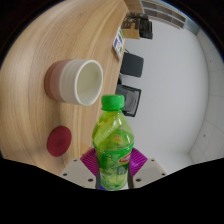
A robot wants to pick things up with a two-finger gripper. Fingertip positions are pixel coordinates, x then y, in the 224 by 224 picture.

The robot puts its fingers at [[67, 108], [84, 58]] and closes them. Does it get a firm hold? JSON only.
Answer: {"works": true}

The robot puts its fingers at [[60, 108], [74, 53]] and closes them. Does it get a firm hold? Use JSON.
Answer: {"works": true}

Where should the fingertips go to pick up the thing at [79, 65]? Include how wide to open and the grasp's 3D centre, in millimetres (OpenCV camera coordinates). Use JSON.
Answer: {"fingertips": [[73, 107], [82, 55]], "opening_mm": 90, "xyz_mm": [-58, -49, 128]}

